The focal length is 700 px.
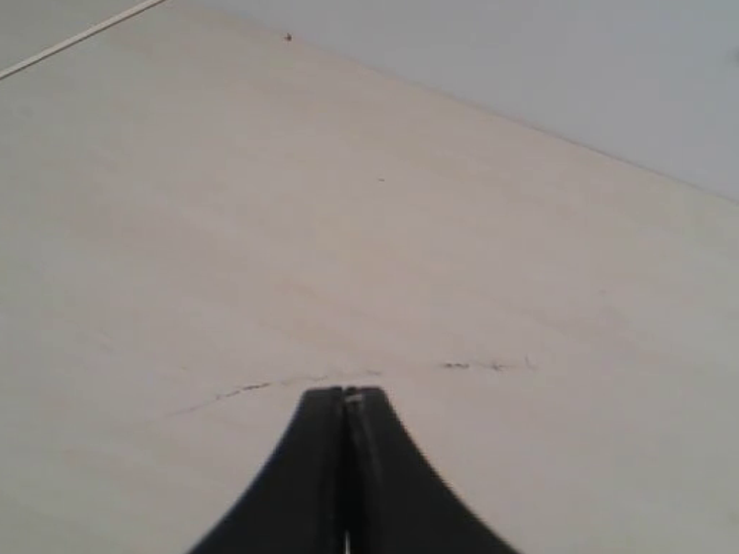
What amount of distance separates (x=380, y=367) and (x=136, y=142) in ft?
0.755

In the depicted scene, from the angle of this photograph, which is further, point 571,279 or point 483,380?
point 571,279

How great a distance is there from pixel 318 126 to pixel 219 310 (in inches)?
9.00

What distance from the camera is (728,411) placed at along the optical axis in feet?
1.340

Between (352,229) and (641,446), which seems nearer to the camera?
(641,446)

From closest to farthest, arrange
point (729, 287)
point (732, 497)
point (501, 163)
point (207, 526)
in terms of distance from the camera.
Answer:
1. point (207, 526)
2. point (732, 497)
3. point (729, 287)
4. point (501, 163)

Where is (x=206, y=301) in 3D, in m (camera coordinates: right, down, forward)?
(-0.084, 0.013, 0.360)

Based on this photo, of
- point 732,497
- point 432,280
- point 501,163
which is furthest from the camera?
point 501,163

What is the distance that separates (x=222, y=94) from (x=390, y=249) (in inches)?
8.01

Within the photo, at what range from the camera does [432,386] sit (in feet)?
1.180

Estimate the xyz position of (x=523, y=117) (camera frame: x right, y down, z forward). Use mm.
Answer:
(142, -147, 653)

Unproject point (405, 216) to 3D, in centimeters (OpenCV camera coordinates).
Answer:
(2.4, -4.1, 47.6)

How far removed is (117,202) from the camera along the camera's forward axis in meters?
0.403

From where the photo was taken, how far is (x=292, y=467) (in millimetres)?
89

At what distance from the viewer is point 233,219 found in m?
0.420

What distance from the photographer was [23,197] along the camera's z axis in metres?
0.383

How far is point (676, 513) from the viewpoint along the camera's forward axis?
340 mm

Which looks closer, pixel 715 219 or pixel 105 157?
pixel 105 157

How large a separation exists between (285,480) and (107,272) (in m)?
0.300

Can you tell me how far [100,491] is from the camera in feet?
0.878

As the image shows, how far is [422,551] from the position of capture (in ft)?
0.236

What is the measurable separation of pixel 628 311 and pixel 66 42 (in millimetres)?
454

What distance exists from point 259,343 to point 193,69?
30.4cm
